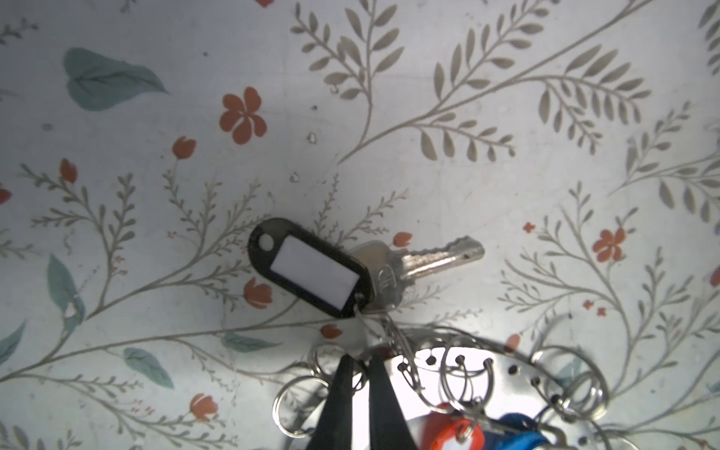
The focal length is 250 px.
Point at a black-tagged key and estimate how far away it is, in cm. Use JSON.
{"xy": [296, 260], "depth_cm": 9.4}
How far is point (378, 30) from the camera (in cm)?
8.4
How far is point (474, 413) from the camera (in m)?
0.107
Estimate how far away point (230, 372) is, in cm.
10.3
